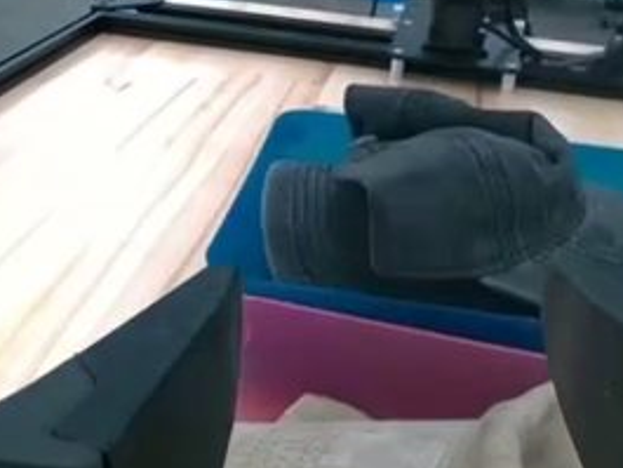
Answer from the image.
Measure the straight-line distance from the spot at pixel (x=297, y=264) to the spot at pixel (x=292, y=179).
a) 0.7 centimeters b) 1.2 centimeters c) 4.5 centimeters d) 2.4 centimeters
c) 4.5 centimeters
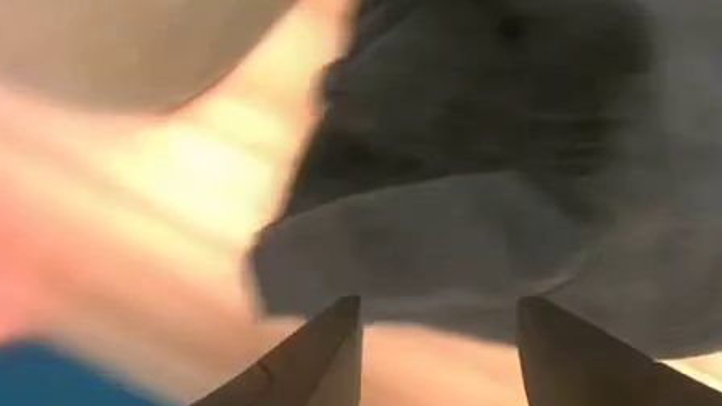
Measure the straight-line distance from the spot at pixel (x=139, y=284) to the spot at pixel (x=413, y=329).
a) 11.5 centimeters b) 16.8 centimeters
a) 11.5 centimeters
